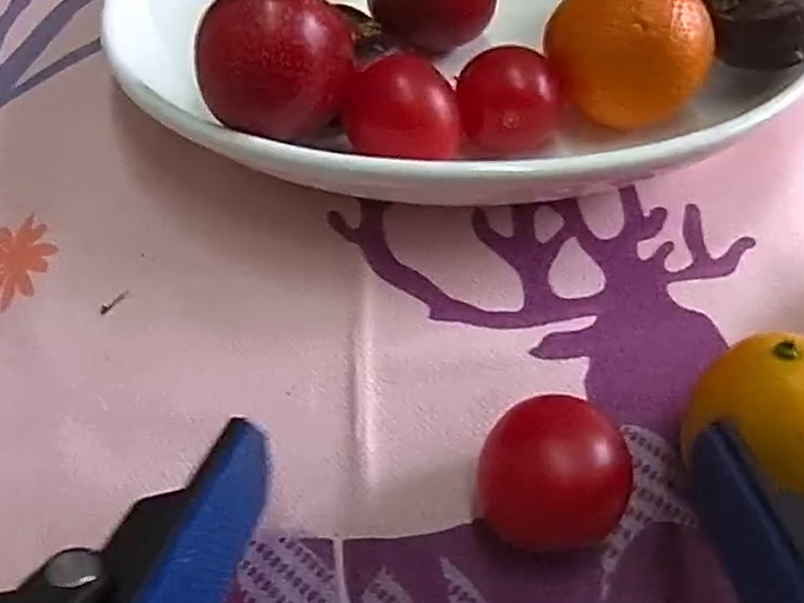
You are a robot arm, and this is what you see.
Does the red tomato at x=553, y=475 have a width larger than 5 cm? True or false? False
Which way does the red tomato at x=553, y=475 need to move, left or right, to be horizontally centred in the photo? Left
